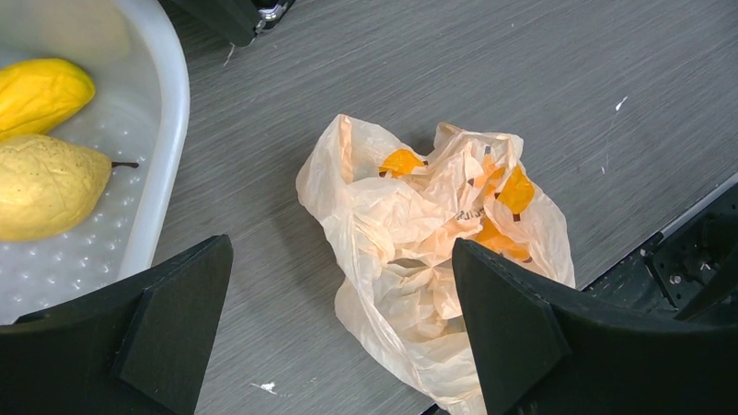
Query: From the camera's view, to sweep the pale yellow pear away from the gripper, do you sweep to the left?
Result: yes
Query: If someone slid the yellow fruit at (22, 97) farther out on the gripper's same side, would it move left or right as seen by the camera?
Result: left
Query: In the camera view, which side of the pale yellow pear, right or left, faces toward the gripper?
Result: right
